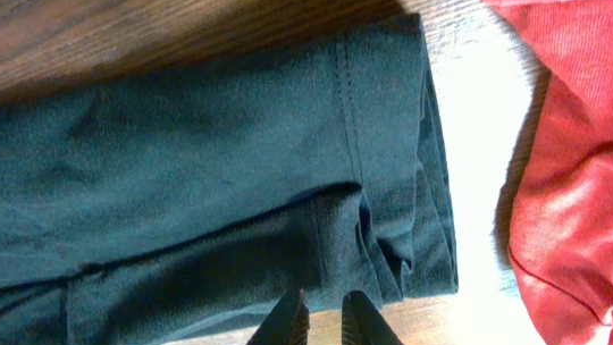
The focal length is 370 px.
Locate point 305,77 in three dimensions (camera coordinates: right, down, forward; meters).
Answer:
(0.000, -0.031, 0.119)

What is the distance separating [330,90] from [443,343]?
0.197m

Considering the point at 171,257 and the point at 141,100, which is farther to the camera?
the point at 171,257

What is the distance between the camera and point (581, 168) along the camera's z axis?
130 mm

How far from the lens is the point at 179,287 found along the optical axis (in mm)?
178

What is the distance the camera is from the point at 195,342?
238mm

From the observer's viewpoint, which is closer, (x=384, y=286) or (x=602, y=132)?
(x=602, y=132)

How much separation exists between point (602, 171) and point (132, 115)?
169mm

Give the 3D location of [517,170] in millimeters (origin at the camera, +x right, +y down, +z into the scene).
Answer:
(94, -1, 159)

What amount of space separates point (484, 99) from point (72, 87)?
15.9 centimetres

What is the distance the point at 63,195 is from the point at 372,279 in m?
0.132

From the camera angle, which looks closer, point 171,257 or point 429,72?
point 429,72

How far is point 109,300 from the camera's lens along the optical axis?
0.612 feet

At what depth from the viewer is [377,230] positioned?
156 millimetres

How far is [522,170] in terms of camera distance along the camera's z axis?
6.24 inches

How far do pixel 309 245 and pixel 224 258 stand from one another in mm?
42

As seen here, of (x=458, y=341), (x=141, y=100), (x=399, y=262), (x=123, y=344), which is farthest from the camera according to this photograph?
(x=458, y=341)

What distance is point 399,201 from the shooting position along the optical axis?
0.148m

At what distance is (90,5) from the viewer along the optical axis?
0.414 feet

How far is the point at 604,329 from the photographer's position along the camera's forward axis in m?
0.149

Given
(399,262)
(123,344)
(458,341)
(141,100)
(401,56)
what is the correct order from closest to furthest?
(401,56), (141,100), (399,262), (123,344), (458,341)

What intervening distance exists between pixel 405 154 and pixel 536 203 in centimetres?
6.5

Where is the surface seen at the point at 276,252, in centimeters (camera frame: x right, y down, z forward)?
(-1.3, 3.5, 16.2)
